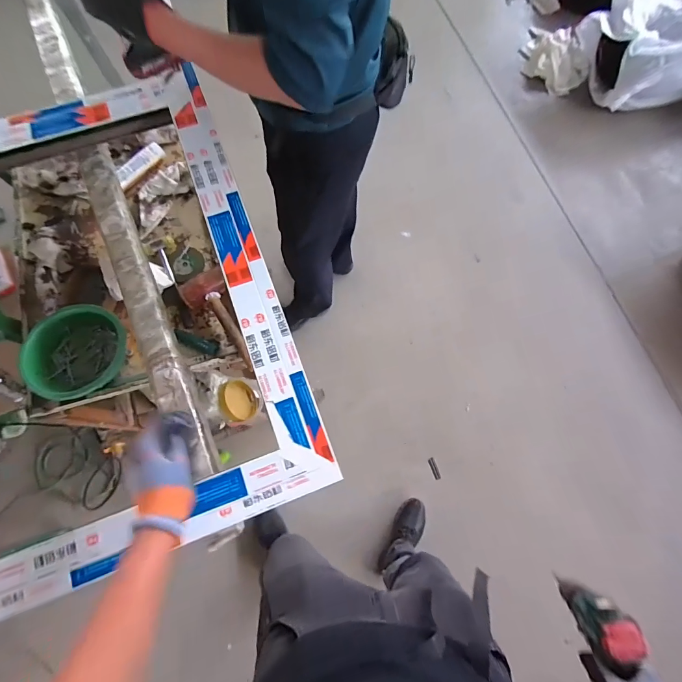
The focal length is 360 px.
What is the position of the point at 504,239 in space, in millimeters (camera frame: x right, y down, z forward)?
(809, -500, 1798)

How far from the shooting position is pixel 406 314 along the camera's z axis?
202.4cm

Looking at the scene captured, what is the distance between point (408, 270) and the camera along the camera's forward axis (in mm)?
1974

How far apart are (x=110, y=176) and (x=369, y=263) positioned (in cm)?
134.6

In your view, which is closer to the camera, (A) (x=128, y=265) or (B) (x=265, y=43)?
(B) (x=265, y=43)

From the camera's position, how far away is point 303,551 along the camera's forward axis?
0.71 metres

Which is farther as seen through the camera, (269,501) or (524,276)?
(524,276)

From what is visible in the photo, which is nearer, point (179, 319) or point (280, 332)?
point (280, 332)

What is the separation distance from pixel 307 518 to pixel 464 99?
2059 mm

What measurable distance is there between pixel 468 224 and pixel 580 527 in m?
1.62

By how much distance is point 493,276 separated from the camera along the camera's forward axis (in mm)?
1886

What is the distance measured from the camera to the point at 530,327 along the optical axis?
1.89 m

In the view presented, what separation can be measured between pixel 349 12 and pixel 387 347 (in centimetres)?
167.4

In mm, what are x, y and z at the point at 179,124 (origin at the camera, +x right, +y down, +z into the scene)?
(-336, -451, 757)

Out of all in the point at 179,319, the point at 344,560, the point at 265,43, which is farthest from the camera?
the point at 344,560

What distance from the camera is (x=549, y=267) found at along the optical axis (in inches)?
68.58

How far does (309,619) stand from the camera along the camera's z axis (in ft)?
1.73

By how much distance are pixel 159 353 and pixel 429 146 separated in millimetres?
1624

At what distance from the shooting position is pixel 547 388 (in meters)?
1.90

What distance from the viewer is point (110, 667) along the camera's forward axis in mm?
323

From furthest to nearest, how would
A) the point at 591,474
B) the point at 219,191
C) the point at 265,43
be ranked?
the point at 591,474 → the point at 219,191 → the point at 265,43

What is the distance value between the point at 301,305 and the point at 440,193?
3.246 ft

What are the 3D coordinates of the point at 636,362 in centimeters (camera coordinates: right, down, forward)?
(127.4, 9.4, 156.5)
